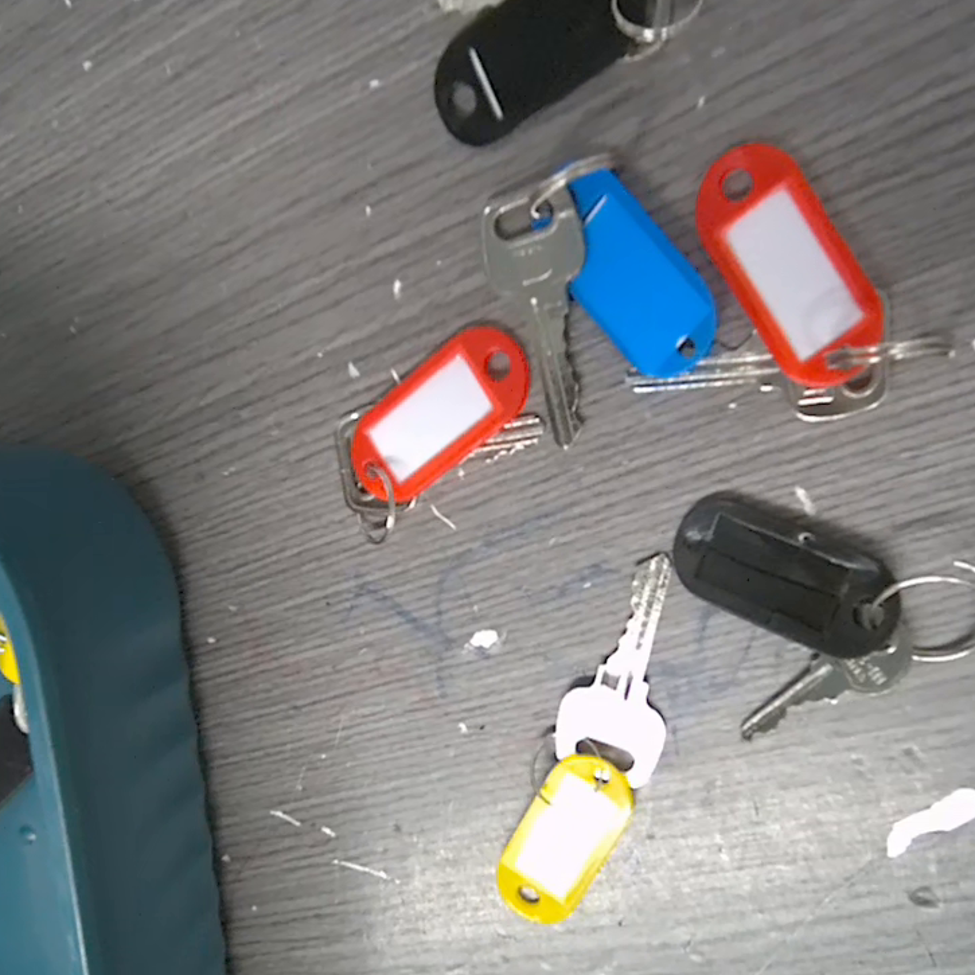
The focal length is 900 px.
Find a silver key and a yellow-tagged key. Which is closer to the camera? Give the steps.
Silver key: pixel (839, 675), depth ≈ 19.8 cm
Yellow-tagged key: pixel (561, 843), depth ≈ 22.5 cm
Comparison: 19.8 < 22.5
Closer: silver key
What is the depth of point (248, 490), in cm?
24.0
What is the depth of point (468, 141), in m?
0.200
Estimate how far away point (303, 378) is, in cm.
22.9
